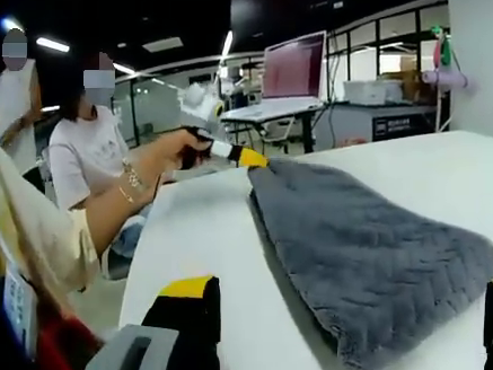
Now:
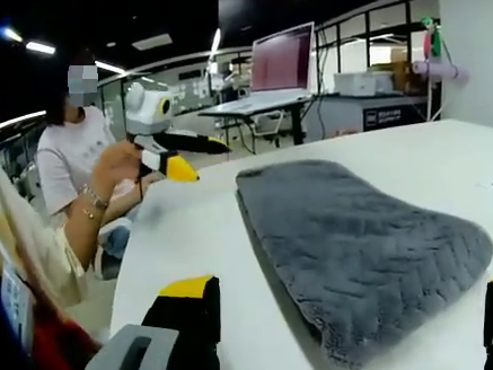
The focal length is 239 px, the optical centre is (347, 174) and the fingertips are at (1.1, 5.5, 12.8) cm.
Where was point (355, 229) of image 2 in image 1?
[369, 241]
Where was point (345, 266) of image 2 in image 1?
[360, 277]
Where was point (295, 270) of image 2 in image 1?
[309, 278]
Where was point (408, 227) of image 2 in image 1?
[420, 239]
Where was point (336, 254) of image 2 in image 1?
[351, 264]
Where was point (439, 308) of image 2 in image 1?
[449, 318]
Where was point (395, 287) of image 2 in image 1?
[408, 297]
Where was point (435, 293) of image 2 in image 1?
[446, 304]
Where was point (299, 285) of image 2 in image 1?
[314, 293]
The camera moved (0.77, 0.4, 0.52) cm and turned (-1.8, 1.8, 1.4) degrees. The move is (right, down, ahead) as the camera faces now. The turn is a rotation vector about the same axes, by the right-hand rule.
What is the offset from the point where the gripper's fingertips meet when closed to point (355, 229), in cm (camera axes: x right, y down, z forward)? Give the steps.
Same point in image 1: (369, 241)
Lens distortion: small
Without the rotation = (369, 241) rotated by (1.8, -1.8, -1.4) degrees = (363, 232)
Disparity in x = 363 - 355 = 8 px, too small to triangulate
Estimated depth ≈ 22.2 cm
Right of the camera = (x - centre x) × depth / focal length = (355 - 347) × 22.2 / 239 = 0.7 cm
Down from the camera = (y - centre y) × depth / focal length = (229 - 174) × 22.2 / 239 = 5.1 cm
Offset = (right, down, depth) - fingertips = (0.7, 5.1, 22.2) - (1.1, 5.5, 12.8) = (-0.4, -0.4, 9.4) cm
Between the fingers? no
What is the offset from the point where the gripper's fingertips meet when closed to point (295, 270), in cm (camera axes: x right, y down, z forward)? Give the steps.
Same point in image 1: (309, 278)
Lens distortion: too large to triangulate
Estimated depth ≈ 17.0 cm
Right of the camera ≈ -4.0 cm
Down from the camera ≈ 7.4 cm
Offset = (right, down, depth) - fingertips = (-4.0, 7.4, 17.0) - (1.1, 5.5, 12.8) = (-5.1, 1.9, 4.2) cm
Between the fingers? no
